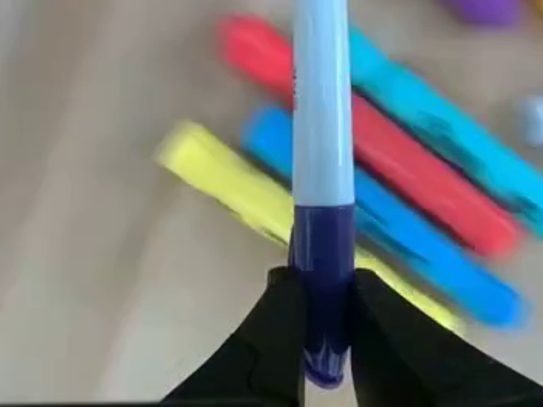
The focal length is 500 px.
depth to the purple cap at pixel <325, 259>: 95 mm.
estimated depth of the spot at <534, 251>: 192 mm.
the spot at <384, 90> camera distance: 171 mm.
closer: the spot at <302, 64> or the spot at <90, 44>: The spot at <302, 64>.
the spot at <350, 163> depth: 98 mm.
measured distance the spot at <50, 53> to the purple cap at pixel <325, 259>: 131 mm.
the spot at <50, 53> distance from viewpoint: 173 mm.
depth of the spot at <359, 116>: 170 mm.
